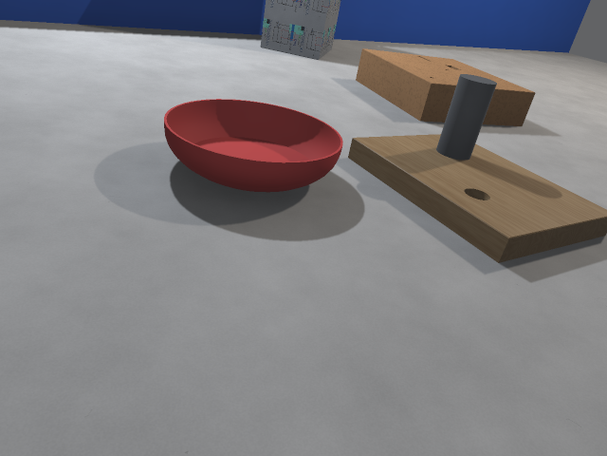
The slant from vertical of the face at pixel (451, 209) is 1 degree.
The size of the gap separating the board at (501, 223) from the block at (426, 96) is 3 inches.
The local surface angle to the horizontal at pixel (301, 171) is 82 degrees.
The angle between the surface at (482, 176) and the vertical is 90 degrees.
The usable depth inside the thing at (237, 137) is 1 inch.
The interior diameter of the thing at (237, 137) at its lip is 4 inches.
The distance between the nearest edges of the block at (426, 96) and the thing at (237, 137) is 8 inches.
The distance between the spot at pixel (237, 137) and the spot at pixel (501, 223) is 8 inches.
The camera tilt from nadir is 61 degrees.
